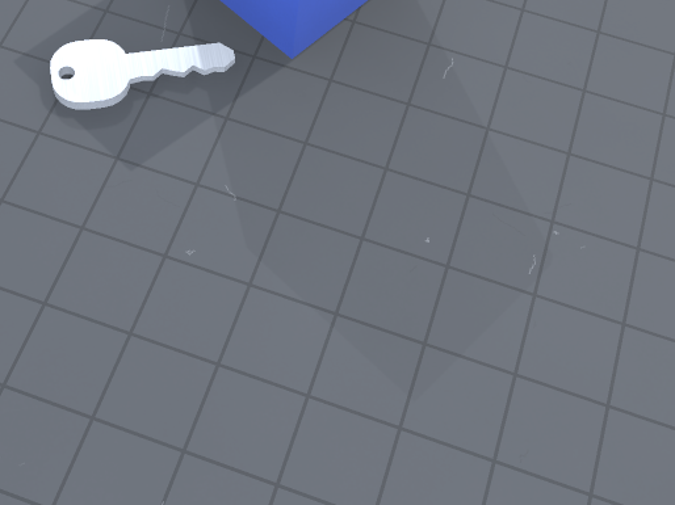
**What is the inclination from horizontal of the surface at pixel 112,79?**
about 0°

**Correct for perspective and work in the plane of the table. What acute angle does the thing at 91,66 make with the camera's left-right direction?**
about 13°

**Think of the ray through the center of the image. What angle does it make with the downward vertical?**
about 29°

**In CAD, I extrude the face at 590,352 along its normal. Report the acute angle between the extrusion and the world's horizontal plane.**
about 90°

